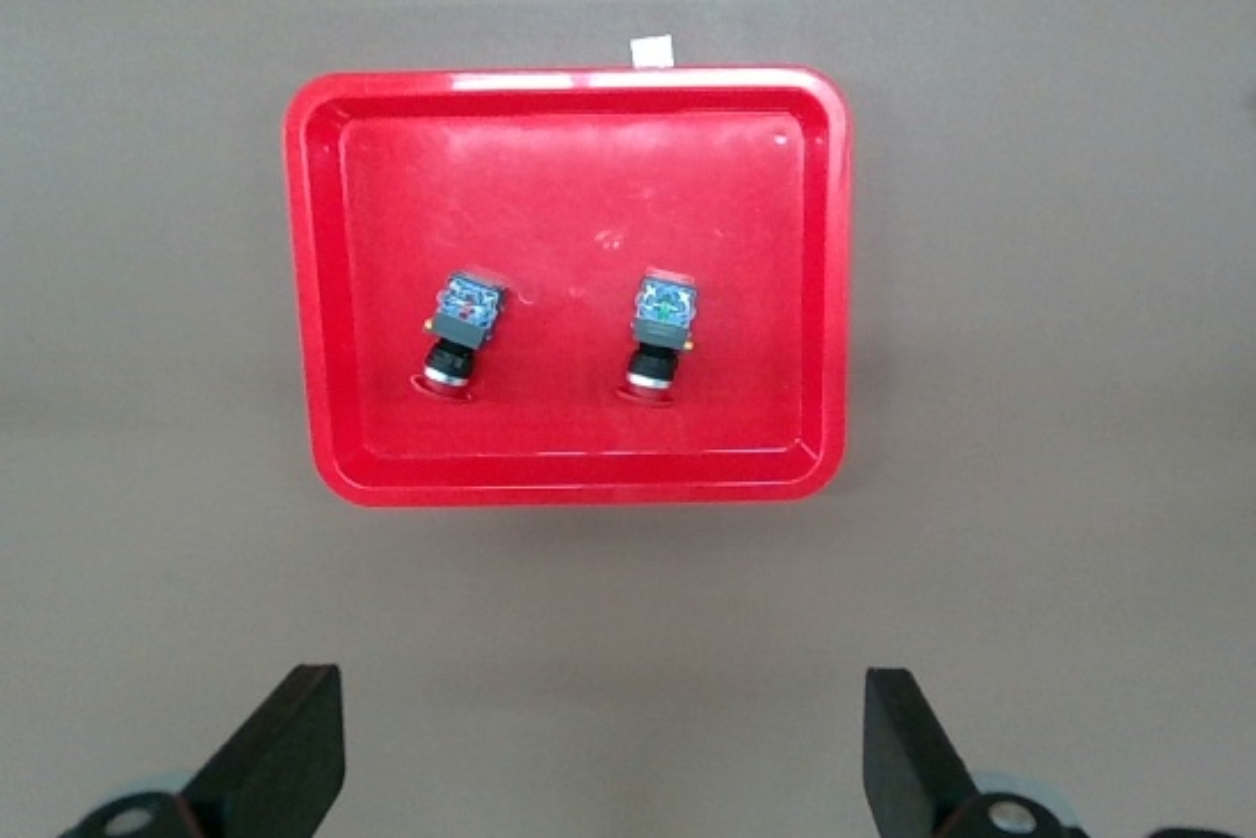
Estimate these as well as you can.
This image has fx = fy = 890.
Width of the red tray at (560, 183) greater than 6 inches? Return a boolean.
true

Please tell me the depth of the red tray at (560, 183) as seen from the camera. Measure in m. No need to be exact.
In camera coordinates, the red tray at (560, 183) has a depth of 0.55 metres.

